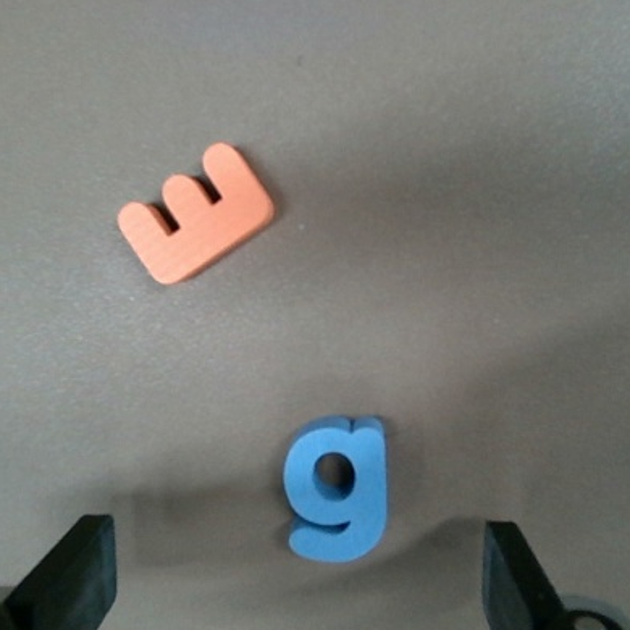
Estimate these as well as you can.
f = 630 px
the depth at the E-shape near (214, 226)? Measure in millimetres. Format: JSON
=> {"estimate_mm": 140}
the depth at the blue letter near (340, 520)? Measure in millimetres. Format: JSON
=> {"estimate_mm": 146}
What length does the blue letter near (340, 520) have? Measure in millimetres. Format: JSON
=> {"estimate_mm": 34}
How wide is the blue letter near (340, 520) from the gripper's point of view? Measure in millimetres. Format: JSON
=> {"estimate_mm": 23}
Quick check: how far is the E-shape near (214, 226) from the blue letter near (340, 520)? Measure in millimetres. Format: JSON
=> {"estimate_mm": 74}
